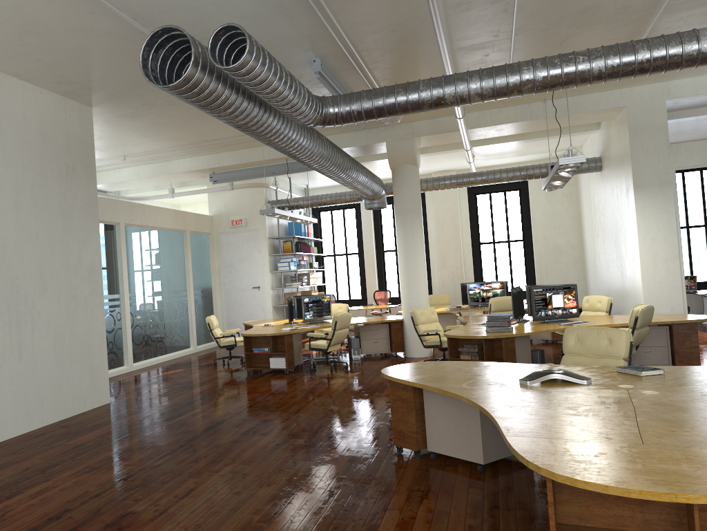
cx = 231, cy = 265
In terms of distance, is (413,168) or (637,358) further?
(413,168)

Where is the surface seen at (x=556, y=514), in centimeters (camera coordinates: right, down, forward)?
(160, 122, 301)

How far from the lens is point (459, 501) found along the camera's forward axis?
4372mm

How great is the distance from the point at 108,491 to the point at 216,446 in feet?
4.80

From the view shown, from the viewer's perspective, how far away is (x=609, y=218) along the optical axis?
12.3 meters

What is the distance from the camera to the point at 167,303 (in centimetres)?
1420

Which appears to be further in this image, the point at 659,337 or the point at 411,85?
the point at 659,337

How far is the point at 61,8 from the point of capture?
5972mm

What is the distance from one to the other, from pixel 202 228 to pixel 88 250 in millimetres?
7304

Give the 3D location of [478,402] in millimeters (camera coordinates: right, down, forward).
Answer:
(1685, 933, 4166)

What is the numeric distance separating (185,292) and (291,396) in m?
6.78

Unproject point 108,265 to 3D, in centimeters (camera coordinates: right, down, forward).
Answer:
(-243, 1, 1215)

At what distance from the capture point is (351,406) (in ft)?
25.4

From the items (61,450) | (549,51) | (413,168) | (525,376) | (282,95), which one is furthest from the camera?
(413,168)

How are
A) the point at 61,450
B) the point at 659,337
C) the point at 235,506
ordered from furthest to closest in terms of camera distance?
the point at 659,337 → the point at 61,450 → the point at 235,506

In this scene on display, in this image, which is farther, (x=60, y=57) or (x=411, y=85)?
(x=60, y=57)

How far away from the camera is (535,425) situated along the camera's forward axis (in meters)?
3.49

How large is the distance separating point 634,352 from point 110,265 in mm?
8967

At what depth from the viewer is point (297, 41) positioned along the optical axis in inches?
284

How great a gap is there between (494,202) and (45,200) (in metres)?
20.8

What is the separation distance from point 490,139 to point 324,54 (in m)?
7.28

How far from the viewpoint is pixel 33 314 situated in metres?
7.77

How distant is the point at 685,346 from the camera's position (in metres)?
8.46
